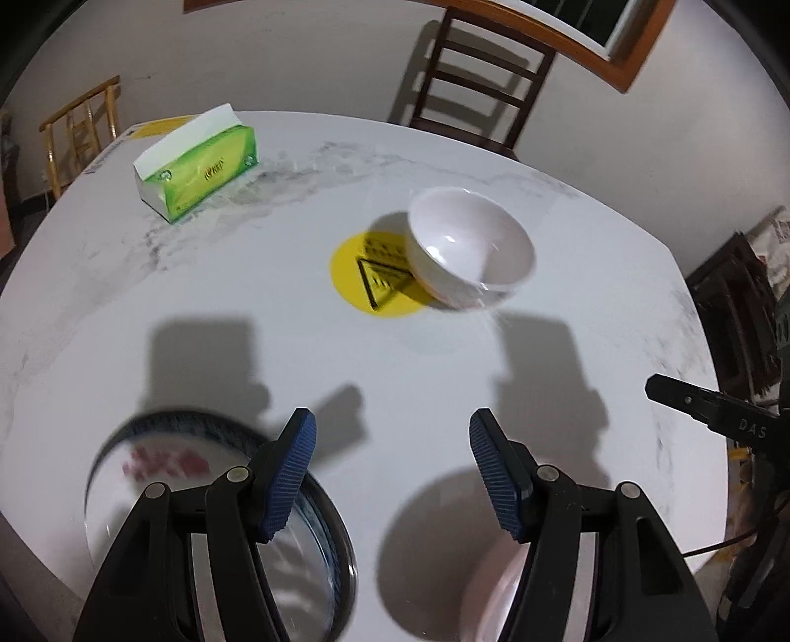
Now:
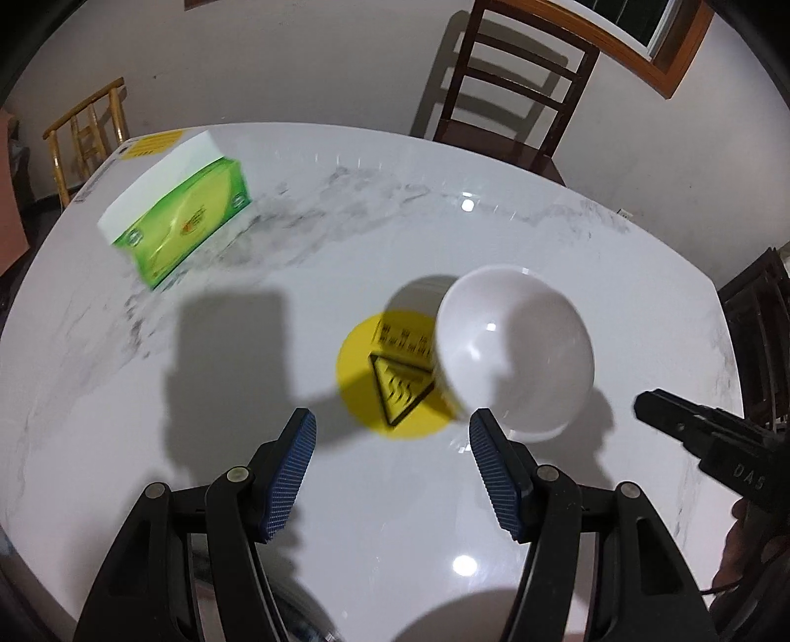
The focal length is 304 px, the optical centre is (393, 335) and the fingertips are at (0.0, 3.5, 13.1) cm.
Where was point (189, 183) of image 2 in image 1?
[213, 140]
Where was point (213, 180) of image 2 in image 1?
[231, 140]
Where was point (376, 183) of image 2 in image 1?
[358, 153]
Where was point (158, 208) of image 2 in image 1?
[186, 156]
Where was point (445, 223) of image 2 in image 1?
[415, 180]
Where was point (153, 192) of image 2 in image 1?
[182, 145]
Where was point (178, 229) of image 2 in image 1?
[202, 173]
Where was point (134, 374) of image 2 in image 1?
[150, 285]
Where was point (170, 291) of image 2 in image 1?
[188, 223]
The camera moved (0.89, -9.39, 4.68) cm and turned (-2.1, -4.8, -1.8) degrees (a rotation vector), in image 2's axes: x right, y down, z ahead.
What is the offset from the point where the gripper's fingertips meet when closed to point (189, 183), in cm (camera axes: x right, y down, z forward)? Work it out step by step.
In image 1: (213, 140)
Lens distortion: too large to triangulate
Estimated depth ≈ 19.3 cm
Right of the camera ≈ -17.5 cm
Down from the camera ≈ -13.0 cm
Offset = (right, down, depth) - fingertips = (-17.5, -13.0, 19.3) - (0.0, 3.5, 13.1) = (-17.5, -16.5, 6.2) cm
Would the fingertips close on that exact spot? no
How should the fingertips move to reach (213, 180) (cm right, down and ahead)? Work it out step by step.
In image 1: (231, 140)
Lens distortion: too large to triangulate
Estimated depth ≈ 20.6 cm
Right of the camera ≈ -15.8 cm
Down from the camera ≈ -13.6 cm
Offset = (right, down, depth) - fingertips = (-15.8, -13.6, 20.6) - (0.0, 3.5, 13.1) = (-15.8, -17.1, 7.5) cm
Would the fingertips close on that exact spot? no
